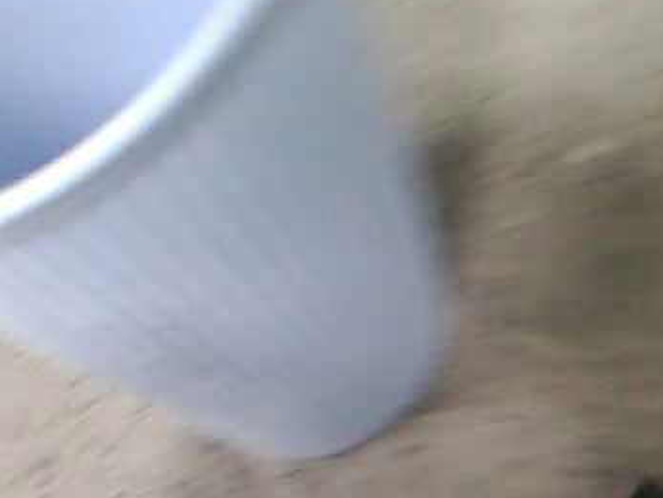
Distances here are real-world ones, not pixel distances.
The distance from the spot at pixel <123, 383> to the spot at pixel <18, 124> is 5 centimetres.
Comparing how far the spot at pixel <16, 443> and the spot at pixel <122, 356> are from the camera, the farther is the spot at pixel <16, 443>.
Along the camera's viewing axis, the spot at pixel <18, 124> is 17 centimetres out.
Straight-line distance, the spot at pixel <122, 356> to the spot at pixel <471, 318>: 9 centimetres.
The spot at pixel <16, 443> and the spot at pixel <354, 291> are 12 centimetres apart.
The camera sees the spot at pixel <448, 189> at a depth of 21 centimetres.
